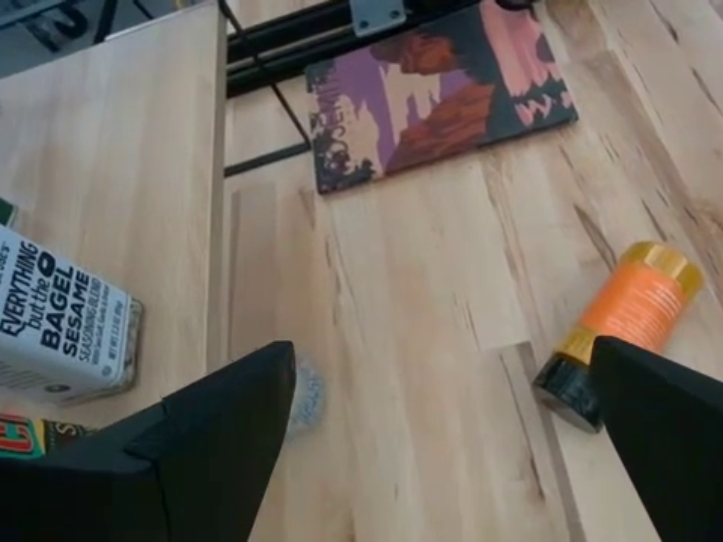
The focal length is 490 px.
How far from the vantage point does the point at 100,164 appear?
0.286 meters

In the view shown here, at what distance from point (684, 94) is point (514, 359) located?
0.818 ft

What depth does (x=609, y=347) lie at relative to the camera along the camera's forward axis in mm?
99

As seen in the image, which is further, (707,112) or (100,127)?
(707,112)

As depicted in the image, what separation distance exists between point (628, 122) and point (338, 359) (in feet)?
0.932

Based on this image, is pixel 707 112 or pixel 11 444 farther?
pixel 707 112

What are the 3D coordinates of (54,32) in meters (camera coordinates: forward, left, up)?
(2.248, 1.326, 1.040)

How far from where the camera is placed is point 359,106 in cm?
43.9

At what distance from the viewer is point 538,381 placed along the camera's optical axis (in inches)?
10.50

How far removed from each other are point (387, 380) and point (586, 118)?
0.256 meters

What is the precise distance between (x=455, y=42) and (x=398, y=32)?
0.206 ft

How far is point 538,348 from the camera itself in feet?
1.004

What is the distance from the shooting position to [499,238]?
1.147 feet

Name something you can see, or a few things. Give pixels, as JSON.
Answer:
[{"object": "orange bottle", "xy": [622, 331]}]

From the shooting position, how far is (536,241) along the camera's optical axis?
1.113 feet

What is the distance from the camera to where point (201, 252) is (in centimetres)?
23.4

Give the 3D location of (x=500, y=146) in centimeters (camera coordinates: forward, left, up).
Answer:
(38.4, -11.2, 10.0)

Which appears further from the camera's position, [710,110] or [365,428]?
[710,110]
